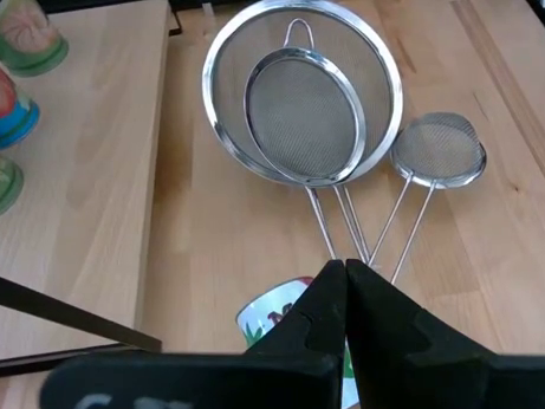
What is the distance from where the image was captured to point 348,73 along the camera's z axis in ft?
1.155

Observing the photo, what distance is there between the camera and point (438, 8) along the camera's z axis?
46.7cm

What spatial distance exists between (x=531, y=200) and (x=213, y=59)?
308 mm

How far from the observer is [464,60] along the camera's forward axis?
417mm

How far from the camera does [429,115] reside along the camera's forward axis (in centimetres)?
33.3

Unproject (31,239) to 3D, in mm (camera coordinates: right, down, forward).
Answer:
(-192, 28, 322)

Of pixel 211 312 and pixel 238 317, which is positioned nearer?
pixel 238 317

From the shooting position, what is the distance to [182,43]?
0.498 metres

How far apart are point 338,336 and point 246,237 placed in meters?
0.285

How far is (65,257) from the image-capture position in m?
0.310

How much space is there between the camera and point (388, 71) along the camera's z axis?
1.166 ft

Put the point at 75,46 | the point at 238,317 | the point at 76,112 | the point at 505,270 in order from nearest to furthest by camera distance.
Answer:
the point at 238,317
the point at 505,270
the point at 76,112
the point at 75,46

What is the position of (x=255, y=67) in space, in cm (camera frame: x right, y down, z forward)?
(-1.3, -10.9, 30.9)

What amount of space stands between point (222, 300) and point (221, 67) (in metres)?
0.200

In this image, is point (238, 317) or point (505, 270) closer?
point (238, 317)

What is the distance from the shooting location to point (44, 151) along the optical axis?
368mm

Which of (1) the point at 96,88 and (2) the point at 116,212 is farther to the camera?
(1) the point at 96,88

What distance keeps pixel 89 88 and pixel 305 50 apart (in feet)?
0.745

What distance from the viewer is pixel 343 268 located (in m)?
0.098

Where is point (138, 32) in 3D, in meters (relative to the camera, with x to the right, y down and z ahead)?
(-0.149, -0.193, 0.444)

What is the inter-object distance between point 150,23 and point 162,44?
0.045 meters

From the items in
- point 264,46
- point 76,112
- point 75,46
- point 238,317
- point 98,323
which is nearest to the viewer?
point 98,323

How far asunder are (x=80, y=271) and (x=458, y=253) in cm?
30.0
